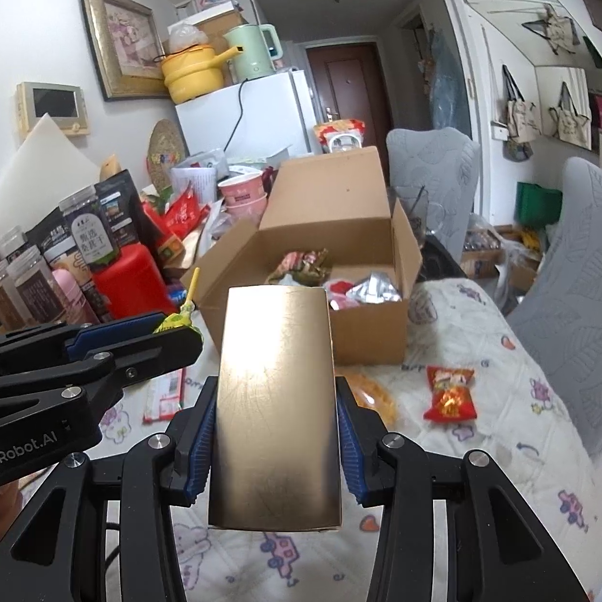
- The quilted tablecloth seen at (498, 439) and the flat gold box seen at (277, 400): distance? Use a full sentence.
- Taking depth into account, the quilted tablecloth and the flat gold box are 24.0cm apart.
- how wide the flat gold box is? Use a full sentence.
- The real-world width of the flat gold box is close to 4.2cm.
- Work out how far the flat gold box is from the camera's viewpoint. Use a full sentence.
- Looking through the camera, the flat gold box is about 10.1cm away.
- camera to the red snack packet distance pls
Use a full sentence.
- In camera coordinates, the red snack packet has a depth of 23.0cm.
